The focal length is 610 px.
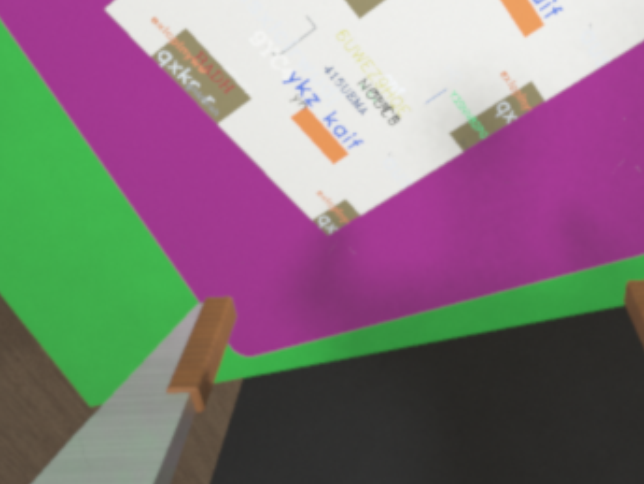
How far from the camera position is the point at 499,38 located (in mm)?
353

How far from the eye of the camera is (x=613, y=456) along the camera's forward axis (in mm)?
619

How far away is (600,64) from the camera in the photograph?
1.156ft

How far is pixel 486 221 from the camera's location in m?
0.437

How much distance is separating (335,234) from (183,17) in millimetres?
184

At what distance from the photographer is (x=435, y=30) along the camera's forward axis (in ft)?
1.169

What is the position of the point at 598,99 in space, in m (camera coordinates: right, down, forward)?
(0.181, -0.092, 0.367)

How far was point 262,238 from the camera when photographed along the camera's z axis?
473mm

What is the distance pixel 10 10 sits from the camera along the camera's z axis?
39.2 centimetres

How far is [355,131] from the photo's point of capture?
407 millimetres

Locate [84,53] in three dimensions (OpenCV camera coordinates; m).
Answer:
(-0.148, -0.121, 0.402)

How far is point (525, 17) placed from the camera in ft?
1.123

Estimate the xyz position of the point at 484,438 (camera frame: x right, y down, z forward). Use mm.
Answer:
(185, 218, 696)
